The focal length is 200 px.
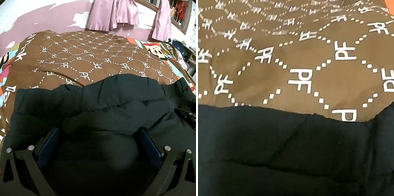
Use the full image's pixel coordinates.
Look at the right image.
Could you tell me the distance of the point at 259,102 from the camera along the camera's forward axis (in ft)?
0.710

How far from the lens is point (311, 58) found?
0.249 m

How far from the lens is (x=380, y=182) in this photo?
0.106m

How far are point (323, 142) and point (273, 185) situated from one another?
3.8 centimetres

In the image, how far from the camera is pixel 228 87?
0.245 m

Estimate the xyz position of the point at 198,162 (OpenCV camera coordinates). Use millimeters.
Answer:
(-54, 34, 97)

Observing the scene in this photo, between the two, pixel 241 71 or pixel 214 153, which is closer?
pixel 214 153

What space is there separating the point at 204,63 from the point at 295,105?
0.165 metres

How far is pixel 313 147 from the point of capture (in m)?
0.111

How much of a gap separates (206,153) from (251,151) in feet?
0.084

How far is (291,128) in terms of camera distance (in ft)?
0.367

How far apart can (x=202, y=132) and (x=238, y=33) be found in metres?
0.316

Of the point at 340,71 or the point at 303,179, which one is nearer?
the point at 303,179

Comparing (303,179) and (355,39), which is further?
(355,39)

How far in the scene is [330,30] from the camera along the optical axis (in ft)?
0.950

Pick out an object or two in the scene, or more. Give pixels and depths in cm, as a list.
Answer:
- waistband (234, 125): 10.6 cm

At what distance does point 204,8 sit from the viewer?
49.1 centimetres

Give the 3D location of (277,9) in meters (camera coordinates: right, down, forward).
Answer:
(-0.041, -0.246, 0.519)
